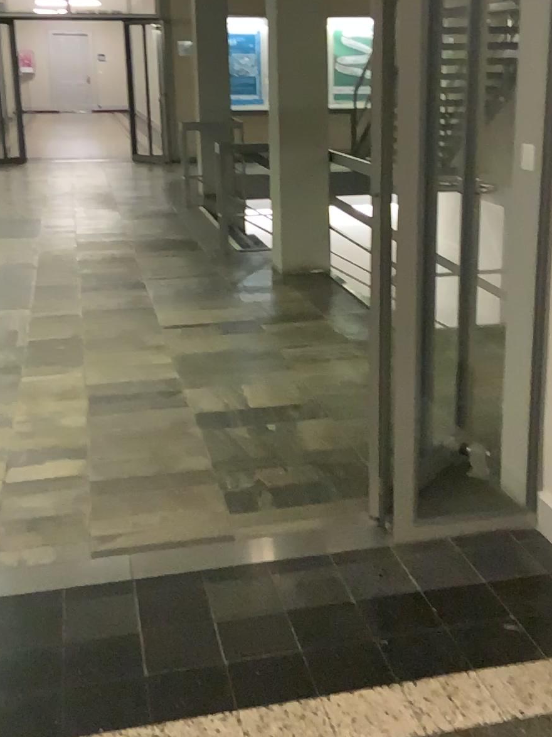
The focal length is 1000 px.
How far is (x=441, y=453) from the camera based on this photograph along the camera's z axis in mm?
3678

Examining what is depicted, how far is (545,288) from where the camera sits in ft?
10.6

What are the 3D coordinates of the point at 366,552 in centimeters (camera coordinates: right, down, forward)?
(28, 57, 313)

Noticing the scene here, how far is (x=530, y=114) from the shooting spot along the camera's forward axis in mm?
3167

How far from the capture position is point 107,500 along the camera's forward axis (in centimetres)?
357

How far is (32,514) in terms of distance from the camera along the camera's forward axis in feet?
11.4

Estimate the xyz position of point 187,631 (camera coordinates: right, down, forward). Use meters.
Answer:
(-0.24, 0.71, 2.74)

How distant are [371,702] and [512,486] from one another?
1.31 m

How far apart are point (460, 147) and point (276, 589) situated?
1.55m

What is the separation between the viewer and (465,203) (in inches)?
132

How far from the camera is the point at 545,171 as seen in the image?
318cm

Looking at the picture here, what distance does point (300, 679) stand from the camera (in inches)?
99.2

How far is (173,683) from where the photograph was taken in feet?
8.28

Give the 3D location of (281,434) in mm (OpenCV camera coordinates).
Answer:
(25, 269, 4127)
